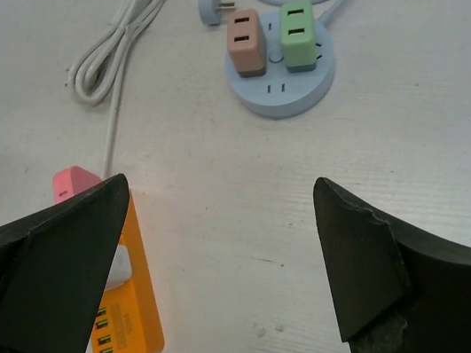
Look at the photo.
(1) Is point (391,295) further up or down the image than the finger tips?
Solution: down
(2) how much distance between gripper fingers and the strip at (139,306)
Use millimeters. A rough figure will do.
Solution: 195 mm
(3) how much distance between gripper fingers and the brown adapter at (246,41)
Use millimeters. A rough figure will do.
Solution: 166 mm
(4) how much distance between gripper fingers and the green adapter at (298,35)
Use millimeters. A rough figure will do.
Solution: 166 mm
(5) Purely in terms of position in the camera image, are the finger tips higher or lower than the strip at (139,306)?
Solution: higher
